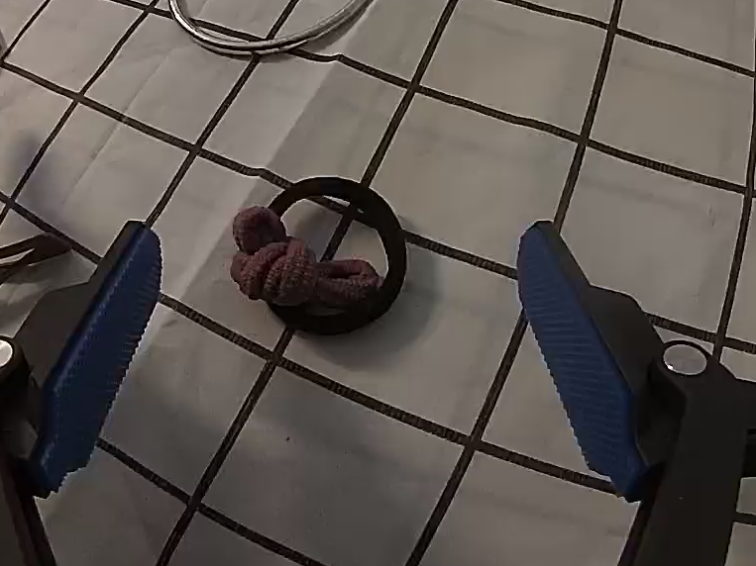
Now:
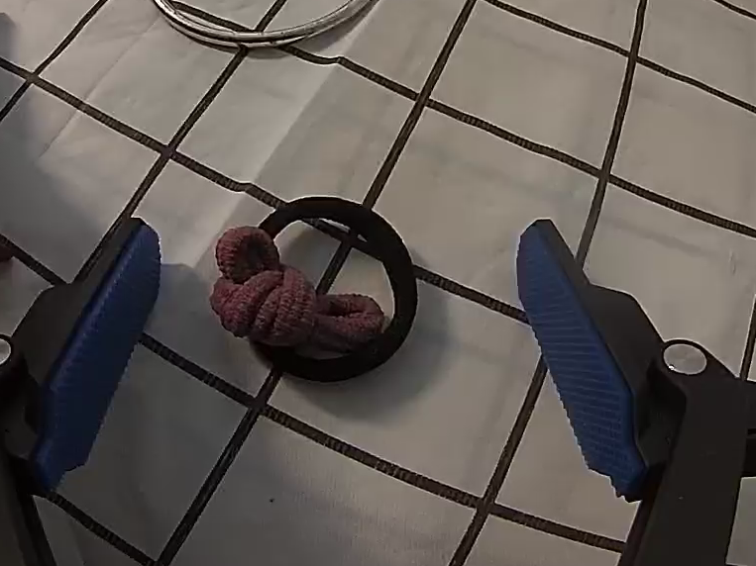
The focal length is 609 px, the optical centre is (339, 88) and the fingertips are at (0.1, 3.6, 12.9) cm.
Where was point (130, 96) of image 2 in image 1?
[163, 105]
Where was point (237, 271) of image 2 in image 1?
[250, 244]
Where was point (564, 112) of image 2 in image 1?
[544, 86]
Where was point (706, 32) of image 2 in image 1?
out of view
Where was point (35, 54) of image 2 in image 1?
[79, 77]
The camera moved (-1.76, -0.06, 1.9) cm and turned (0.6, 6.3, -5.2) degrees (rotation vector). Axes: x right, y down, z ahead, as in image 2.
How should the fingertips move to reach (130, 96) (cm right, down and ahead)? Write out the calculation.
Same point in image 1: (163, 105)
Lens distortion: small
Without the rotation = (163, 105) rotated by (-0.6, -6.3, 5.2) degrees = (87, 92)
Parallax in x = 87 - 130 = -43 px
Pixels from centre = 87 - 339 = -252 px
Depth = (focal length * move right - pixels from centre * move ahead) / parallax = (609 * (-1.76) - (-252) * 1.9) / (-43) = (-1071.84 - (-478.8)) / (-43) = -593.04 / (-43) = 13.8 cm
Right of the camera ≈ -4.9 cm
Down from the camera ≈ 0.2 cm
From the fingertips = (right, down, depth) - fingertips = (-4.9, 0.2, 13.8) - (0.1, 3.6, 12.9) = (-5.0, -3.4, 0.9) cm
Between the fingers? no
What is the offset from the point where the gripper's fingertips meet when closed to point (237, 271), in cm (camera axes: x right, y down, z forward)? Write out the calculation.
Same point in image 1: (250, 244)
Lens distortion: small
Without the rotation = (250, 244) rotated by (-0.6, -6.3, 5.2) degrees = (165, 243)
Parallax in x = 165 - 237 = -72 px
Pixels from centre = 165 - 339 = -174 px
Depth = (focal length * move right - pixels from centre * move ahead) / parallax = (609 * (-1.76) - (-174) * 1.9) / (-72) = (-1071.84 - (-330.6)) / (-72) = -741.24 / (-72) = 10.3 cm
Right of the camera = (x - centre x) * depth / focal length = (237 - 339) * 10.3 / 609 = -1.7 cm
Down from the camera = (y - centre y) * depth / focal length = (271 - 88) * 10.3 / 609 = 3.1 cm
From the fingertips = (right, down, depth) - fingertips = (-1.7, 3.1, 10.3) - (0.1, 3.6, 12.9) = (-1.8, -0.5, -2.6) cm
Between the fingers? maybe
